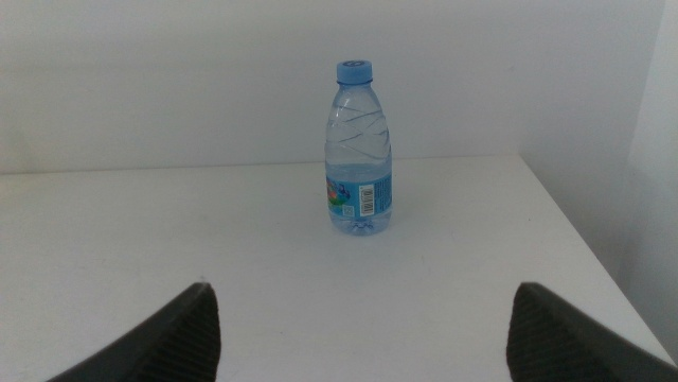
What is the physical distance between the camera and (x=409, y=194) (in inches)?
21.82

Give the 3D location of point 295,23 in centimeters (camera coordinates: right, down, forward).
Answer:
(-5.1, -19.5, 56.3)

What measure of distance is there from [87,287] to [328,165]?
9.50 inches

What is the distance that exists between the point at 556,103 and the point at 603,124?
69mm

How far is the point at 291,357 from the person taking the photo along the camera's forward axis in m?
0.341

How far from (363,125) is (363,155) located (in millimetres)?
27

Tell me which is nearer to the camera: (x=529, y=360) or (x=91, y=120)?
(x=529, y=360)

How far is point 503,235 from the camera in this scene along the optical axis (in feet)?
1.536

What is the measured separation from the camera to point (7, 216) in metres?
0.548

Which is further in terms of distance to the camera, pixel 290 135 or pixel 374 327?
pixel 290 135

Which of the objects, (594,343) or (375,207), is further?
(375,207)

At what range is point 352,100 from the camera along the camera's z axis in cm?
42.2

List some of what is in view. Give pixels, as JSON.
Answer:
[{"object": "water bottle", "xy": [358, 149]}]

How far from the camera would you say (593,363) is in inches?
3.26

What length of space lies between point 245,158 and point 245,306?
0.301 metres

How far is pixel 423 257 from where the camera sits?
44.1cm

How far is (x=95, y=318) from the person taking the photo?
15.27 inches

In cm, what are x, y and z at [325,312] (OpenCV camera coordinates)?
(-1.1, 9.7, 38.2)
